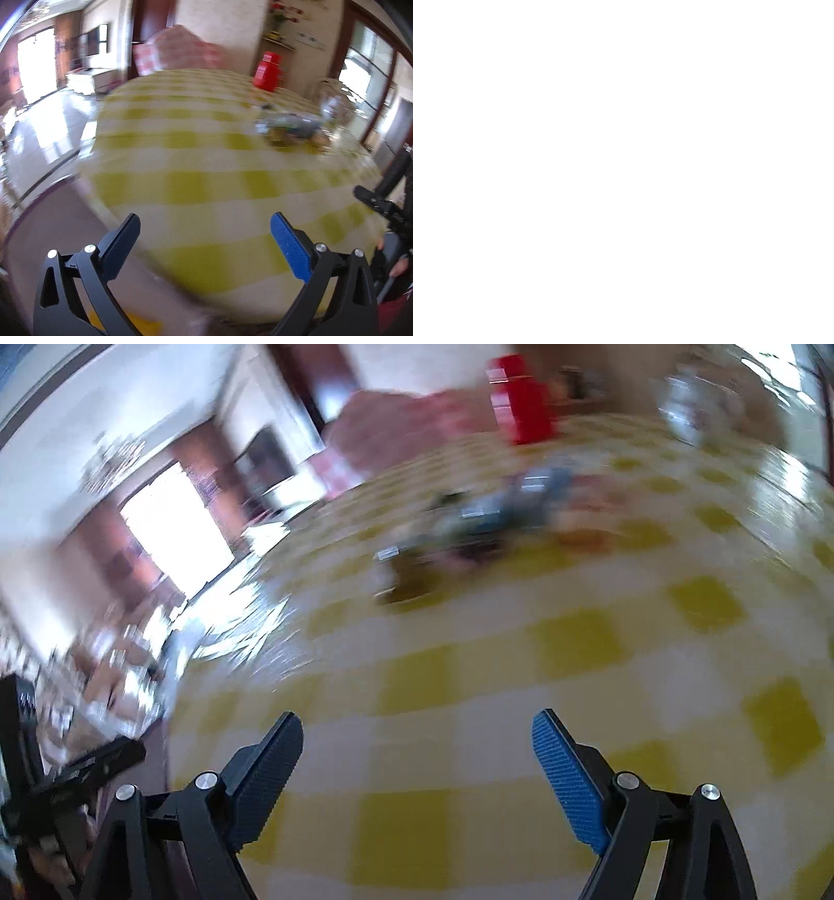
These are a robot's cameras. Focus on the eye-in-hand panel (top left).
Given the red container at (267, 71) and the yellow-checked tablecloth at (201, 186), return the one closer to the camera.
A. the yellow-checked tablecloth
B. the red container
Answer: A
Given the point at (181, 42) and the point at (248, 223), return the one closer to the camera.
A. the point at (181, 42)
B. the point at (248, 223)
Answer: B
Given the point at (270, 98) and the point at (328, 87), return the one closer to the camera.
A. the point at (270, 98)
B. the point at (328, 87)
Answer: A
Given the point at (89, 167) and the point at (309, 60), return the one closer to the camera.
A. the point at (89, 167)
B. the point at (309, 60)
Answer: A
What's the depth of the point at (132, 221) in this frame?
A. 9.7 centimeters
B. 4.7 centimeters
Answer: A
